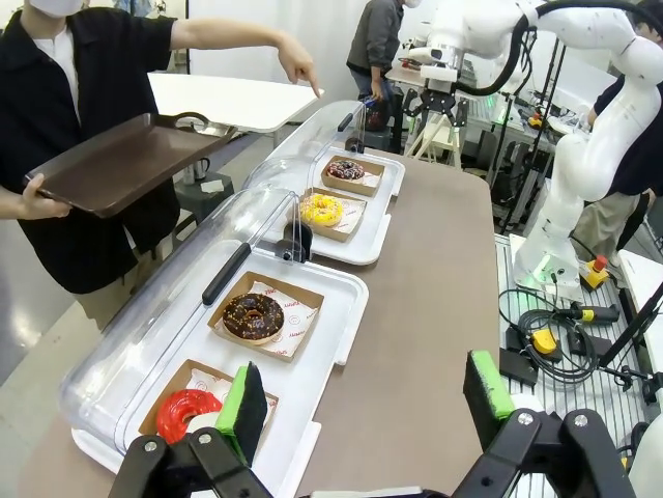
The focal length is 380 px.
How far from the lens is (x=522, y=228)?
250.7 centimetres

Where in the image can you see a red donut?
(186, 413)

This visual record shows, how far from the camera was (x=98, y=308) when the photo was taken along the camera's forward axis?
0.791 m

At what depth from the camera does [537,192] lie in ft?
7.819

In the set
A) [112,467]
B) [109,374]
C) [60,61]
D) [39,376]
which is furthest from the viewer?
[39,376]

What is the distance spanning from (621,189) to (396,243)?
3.673 feet

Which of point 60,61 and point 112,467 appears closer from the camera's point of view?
point 112,467

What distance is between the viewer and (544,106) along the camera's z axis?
215.4cm

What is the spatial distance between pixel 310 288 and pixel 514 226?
7.670ft

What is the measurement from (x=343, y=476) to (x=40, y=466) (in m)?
0.420

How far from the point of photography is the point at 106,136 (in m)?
0.566

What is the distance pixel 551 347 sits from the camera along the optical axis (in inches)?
28.86

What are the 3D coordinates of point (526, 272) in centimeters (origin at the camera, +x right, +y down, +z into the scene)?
(55.0, 5.0, 95.4)

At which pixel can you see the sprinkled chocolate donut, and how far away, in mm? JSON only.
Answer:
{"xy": [346, 168], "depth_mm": 932}

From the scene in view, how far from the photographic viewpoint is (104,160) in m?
0.531

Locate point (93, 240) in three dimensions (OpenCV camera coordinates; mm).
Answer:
(-470, -28, 645)

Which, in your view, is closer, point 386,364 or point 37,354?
point 386,364

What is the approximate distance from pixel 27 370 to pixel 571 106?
335.1cm

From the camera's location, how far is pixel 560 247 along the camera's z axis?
877 mm
